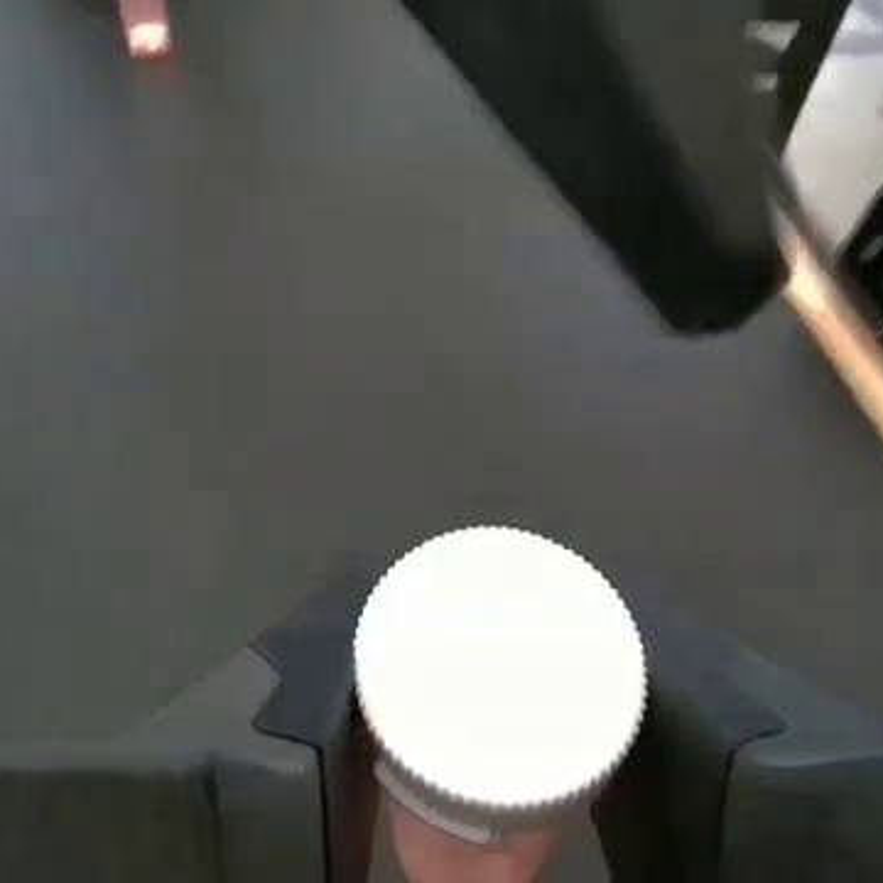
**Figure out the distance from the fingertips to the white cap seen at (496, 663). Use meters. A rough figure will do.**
Roughly 0.03 meters

